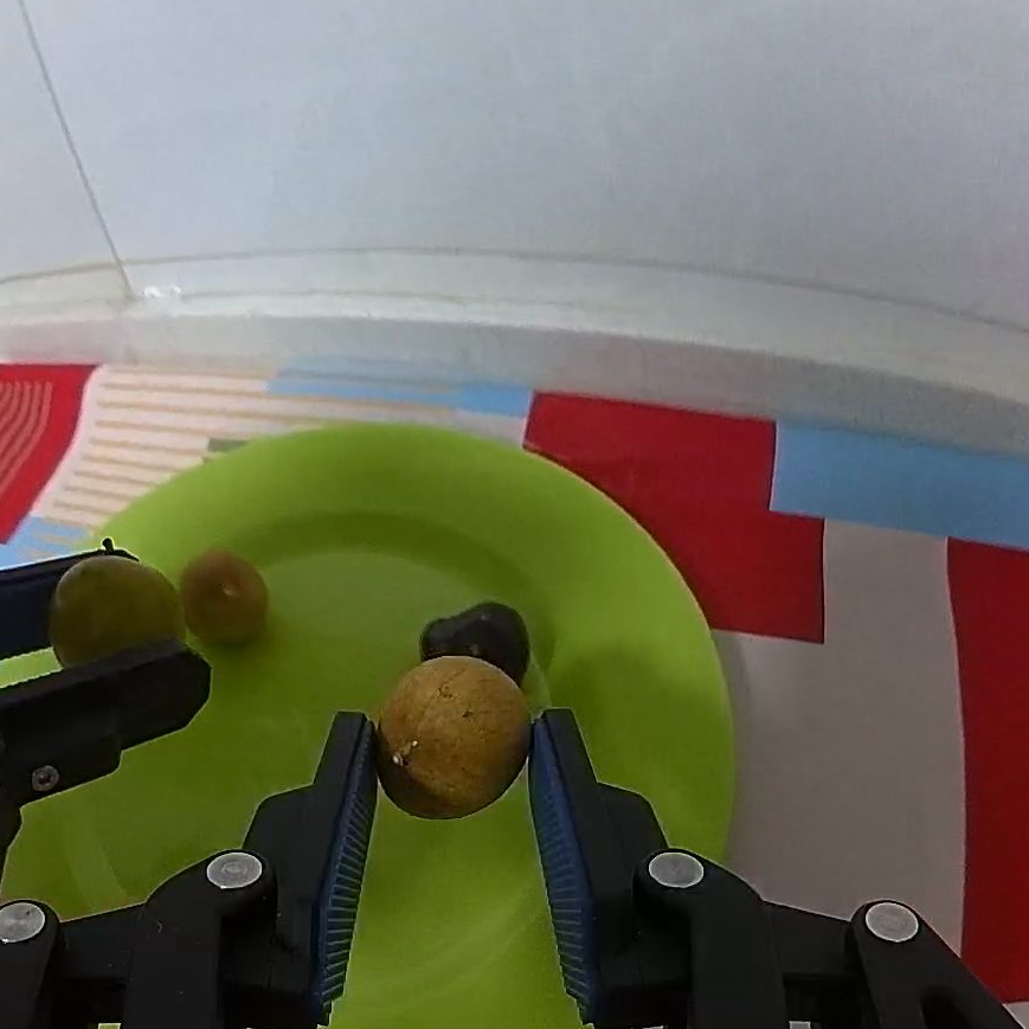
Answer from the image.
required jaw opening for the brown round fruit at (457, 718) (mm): 23
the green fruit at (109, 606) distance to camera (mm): 130
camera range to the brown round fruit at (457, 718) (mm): 109
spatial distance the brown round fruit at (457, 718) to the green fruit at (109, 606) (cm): 7.1
